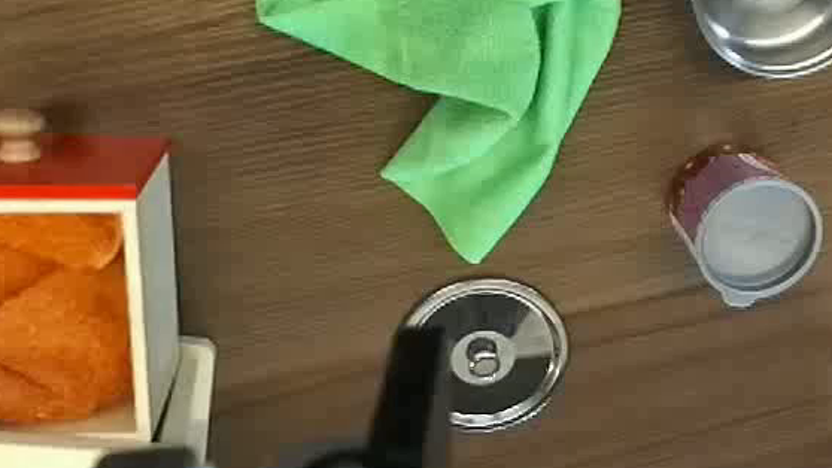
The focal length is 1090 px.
### Is a can visible?
Yes.

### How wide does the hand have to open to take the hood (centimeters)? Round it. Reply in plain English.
I can't see the hood here.

